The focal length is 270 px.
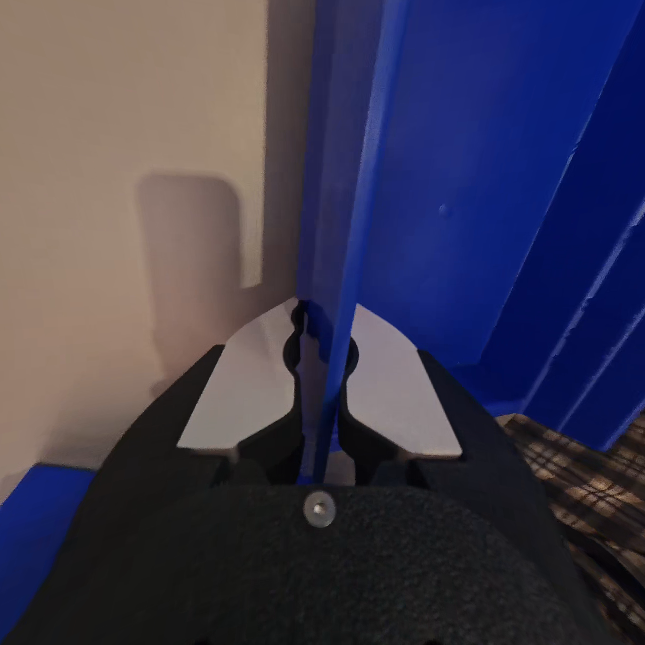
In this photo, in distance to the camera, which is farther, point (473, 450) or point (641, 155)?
point (641, 155)

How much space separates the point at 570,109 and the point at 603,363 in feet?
0.54

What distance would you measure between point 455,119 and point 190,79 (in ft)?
0.45

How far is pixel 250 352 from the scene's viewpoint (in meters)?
0.09

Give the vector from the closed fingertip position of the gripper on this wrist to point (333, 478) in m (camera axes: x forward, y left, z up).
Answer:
(0.142, -0.012, -0.175)

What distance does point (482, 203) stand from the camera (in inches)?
7.15

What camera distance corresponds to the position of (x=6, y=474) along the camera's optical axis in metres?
0.17

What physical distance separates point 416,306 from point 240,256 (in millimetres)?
131

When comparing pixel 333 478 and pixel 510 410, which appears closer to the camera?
pixel 510 410

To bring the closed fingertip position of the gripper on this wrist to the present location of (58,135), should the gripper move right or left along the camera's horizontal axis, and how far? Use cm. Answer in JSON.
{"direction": "left", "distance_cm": 11.0}

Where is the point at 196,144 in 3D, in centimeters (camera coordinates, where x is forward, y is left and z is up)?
(12.7, 5.9, 8.4)

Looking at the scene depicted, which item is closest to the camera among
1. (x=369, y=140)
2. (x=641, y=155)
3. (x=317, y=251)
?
(x=369, y=140)

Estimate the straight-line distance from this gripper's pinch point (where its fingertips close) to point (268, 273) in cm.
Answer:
4.4

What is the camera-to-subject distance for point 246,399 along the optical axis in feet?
0.24

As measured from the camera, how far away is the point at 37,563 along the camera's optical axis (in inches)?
5.46

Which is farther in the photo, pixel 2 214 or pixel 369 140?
pixel 2 214

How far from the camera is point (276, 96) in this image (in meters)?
0.13

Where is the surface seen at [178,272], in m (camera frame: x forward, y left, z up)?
(0.151, 0.080, 0.028)

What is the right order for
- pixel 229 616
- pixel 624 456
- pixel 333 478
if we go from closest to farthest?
pixel 229 616, pixel 333 478, pixel 624 456

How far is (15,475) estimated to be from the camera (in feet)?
0.58

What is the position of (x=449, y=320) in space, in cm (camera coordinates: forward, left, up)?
(22.3, -10.5, 0.2)

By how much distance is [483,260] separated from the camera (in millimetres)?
205

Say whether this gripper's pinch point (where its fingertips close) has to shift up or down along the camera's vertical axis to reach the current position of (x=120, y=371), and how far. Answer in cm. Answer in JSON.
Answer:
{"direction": "down", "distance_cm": 4.0}

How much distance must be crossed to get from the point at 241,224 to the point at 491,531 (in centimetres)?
15.5

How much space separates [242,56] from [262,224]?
7.0 cm

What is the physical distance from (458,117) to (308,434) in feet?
0.61

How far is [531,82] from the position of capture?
15.4 cm
